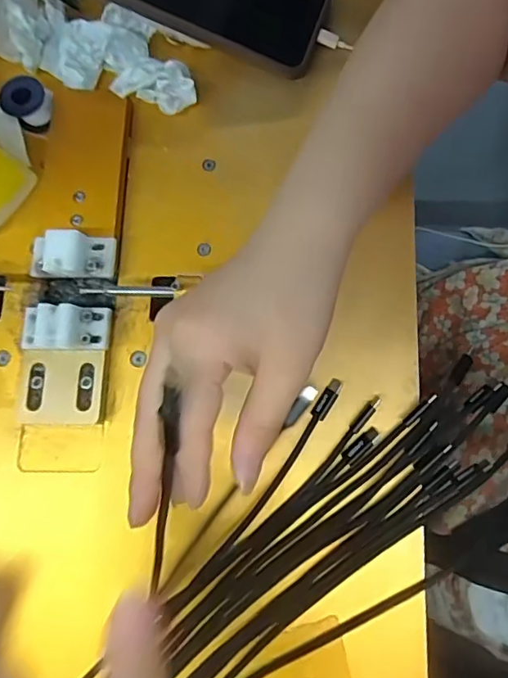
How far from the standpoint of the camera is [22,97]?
35.4 centimetres

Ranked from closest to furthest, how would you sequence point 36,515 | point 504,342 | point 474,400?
point 474,400
point 36,515
point 504,342

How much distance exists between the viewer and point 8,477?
1.152 feet

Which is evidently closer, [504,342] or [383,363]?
[383,363]

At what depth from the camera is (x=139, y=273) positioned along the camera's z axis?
35.1 centimetres

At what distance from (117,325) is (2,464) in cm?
10.6

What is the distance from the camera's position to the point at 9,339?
14.21 inches

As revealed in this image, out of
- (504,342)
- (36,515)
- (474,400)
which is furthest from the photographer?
(504,342)

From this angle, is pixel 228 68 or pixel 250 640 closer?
pixel 250 640

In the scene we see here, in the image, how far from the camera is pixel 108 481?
340mm

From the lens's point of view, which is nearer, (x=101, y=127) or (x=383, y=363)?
(x=383, y=363)

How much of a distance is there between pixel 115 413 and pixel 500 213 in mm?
996

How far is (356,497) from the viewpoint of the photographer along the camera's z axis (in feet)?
1.042

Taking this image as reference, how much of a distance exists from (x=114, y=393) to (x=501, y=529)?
0.290 m

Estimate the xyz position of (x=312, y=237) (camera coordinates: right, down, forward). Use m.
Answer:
(0.027, -0.047, 0.230)

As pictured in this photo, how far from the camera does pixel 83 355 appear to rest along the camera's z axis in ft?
1.132

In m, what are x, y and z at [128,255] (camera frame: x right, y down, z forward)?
(-0.080, -0.057, 0.353)

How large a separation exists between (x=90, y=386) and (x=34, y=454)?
0.053 metres

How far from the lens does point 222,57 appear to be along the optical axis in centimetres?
35.0

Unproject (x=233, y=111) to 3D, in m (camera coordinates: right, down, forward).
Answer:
(-0.013, -0.161, 0.354)

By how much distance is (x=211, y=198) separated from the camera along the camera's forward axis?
1.159 ft

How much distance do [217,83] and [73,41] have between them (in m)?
0.098

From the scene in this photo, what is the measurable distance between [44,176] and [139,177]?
0.062 meters
